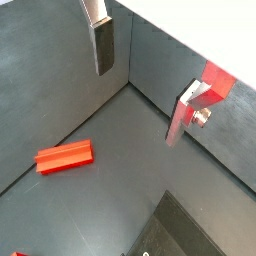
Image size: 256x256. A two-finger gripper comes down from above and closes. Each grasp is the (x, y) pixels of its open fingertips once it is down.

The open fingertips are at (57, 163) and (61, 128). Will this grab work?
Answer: No

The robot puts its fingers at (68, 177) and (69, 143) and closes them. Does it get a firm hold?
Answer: Yes

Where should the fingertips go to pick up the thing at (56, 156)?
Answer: [[63, 181], [65, 142]]

